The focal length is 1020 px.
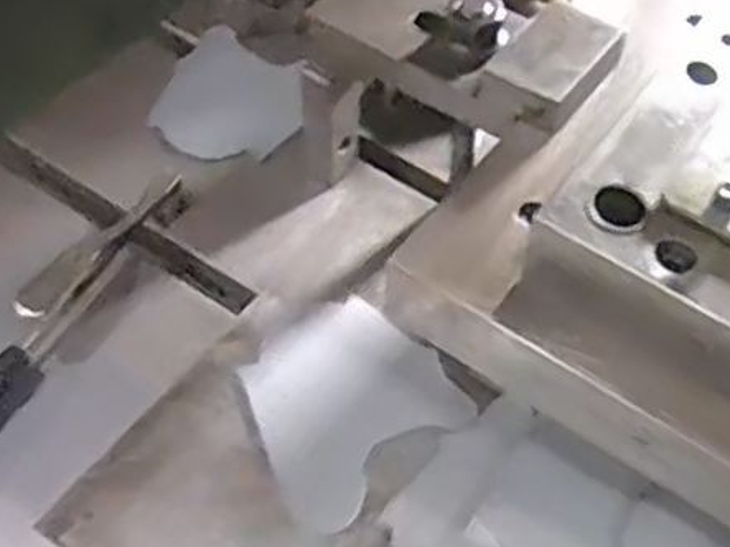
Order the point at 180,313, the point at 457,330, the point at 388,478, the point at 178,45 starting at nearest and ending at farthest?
the point at 457,330
the point at 388,478
the point at 180,313
the point at 178,45

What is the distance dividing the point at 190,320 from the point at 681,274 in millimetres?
341

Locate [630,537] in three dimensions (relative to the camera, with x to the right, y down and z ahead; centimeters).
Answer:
(13.6, 13.6, 51.3)

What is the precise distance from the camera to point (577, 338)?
491 mm

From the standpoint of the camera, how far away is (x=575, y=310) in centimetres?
48.7

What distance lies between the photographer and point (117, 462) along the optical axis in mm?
610

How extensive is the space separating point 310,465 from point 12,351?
19.5 centimetres

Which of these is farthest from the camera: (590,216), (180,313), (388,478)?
(180,313)

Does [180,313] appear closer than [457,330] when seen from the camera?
No

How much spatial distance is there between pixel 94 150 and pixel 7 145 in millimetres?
62

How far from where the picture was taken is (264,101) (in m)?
0.798

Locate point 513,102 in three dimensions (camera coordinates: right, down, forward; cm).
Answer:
(8.6, -9.9, 58.6)

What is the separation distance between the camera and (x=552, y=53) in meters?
0.581

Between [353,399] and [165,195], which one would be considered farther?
[165,195]

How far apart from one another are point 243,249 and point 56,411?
165 millimetres

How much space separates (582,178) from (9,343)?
1.205ft

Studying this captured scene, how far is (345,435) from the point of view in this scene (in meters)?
0.625

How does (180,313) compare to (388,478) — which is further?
(180,313)

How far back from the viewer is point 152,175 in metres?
0.743

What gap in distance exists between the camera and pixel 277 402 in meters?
0.637

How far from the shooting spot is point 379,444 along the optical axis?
2.038ft

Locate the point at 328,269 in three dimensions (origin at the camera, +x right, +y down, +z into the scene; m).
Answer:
(-0.025, -0.003, 0.709)

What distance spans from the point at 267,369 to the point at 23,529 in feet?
0.541
